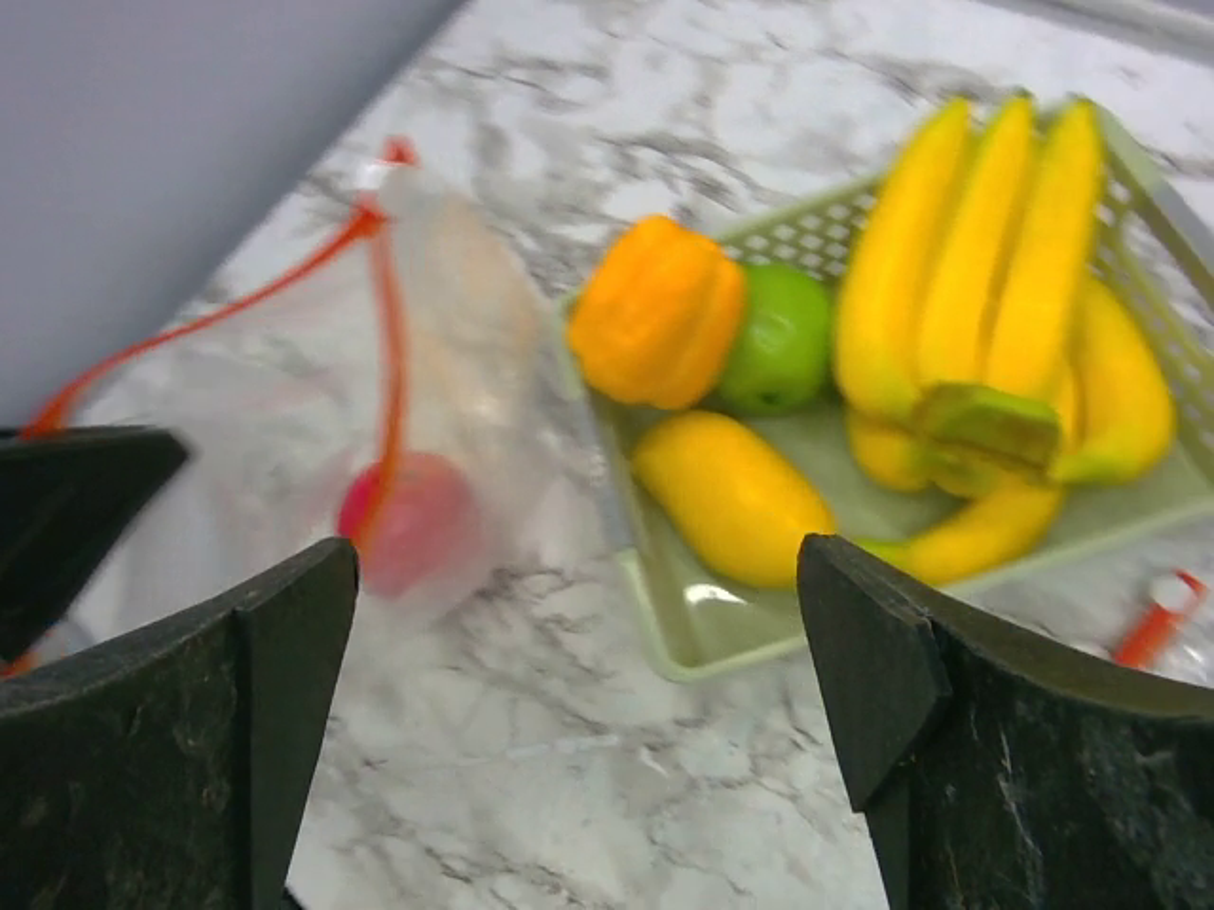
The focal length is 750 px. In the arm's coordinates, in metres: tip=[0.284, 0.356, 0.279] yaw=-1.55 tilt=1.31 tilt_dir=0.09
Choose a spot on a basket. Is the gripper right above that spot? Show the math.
Basket: at (706, 626)
Where the gripper would land: (694, 676)
Error right in the picture ~ -0.001 m
Error up in the picture ~ 0.035 m
Picture right, in the arm's axes = (cos(yaw), sin(yaw)) = (cos(-1.55), sin(-1.55)) = (0.021, -1.000)
Picture up, in the arm's axes = (-sin(yaw), cos(yaw)) = (1.000, 0.021)
Move = error right * picture right + error up * picture up = -0.001 * (0.021, -1.000) + 0.035 * (1.000, 0.021) = (0.035, 0.002) m
Goal = tip + move = (0.284, 0.356) + (0.035, 0.002) = (0.319, 0.358) m
Length of the move = sqrt(0.035**2 + 0.002**2) = 0.035 m
Lined up (within 0.02 m)? 0.035 >= 0.02, so no
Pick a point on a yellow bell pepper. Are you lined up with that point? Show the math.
Yellow bell pepper: at (655, 321)
Where the gripper would land: (694, 676)
Error right in the picture ~ -0.003 m
Error up in the picture ~ 0.148 m
Picture right, in the arm's axes = (cos(yaw), sin(yaw)) = (cos(-1.55), sin(-1.55)) = (0.021, -1.000)
Picture up, in the arm's axes = (-sin(yaw), cos(yaw)) = (1.000, 0.021)
Move = error right * picture right + error up * picture up = -0.003 * (0.021, -1.000) + 0.148 * (1.000, 0.021) = (0.148, 0.006) m
Goal = tip + move = (0.284, 0.356) + (0.148, 0.006) = (0.432, 0.362) m
Length of the move = sqrt(0.148**2 + 0.006**2) = 0.148 m
Lined up (within 0.02 m)? 0.148 >= 0.02, so no
